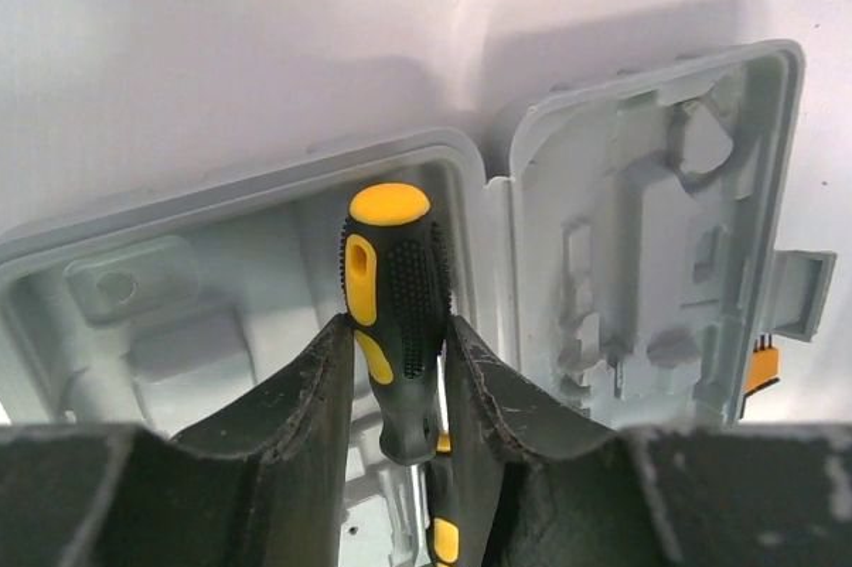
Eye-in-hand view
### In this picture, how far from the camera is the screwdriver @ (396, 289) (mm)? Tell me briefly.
About 127 mm from the camera.

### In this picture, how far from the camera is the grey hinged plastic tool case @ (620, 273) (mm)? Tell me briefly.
About 205 mm from the camera.

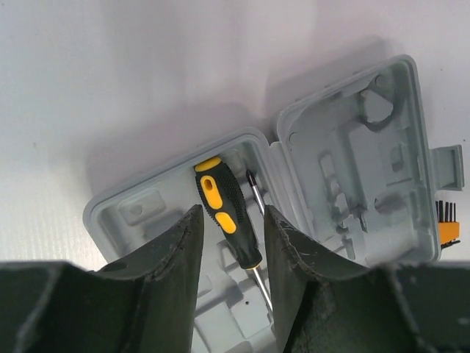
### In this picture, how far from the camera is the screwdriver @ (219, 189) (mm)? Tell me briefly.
About 178 mm from the camera.

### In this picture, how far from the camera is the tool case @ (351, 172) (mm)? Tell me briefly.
About 228 mm from the camera.

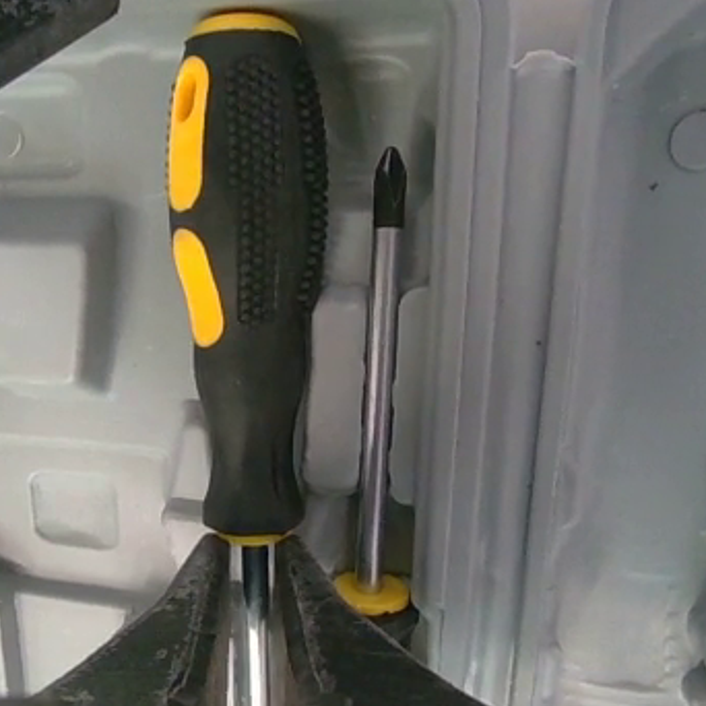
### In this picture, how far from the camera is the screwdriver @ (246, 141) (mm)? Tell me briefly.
About 122 mm from the camera.

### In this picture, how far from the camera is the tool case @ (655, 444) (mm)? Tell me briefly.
About 136 mm from the camera.

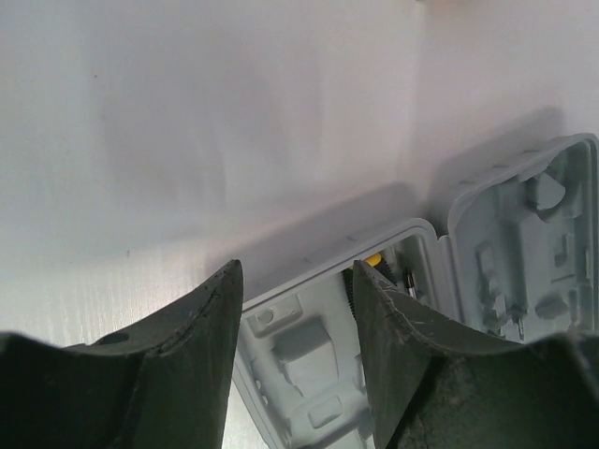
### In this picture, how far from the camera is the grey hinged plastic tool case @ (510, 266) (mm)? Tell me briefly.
About 240 mm from the camera.

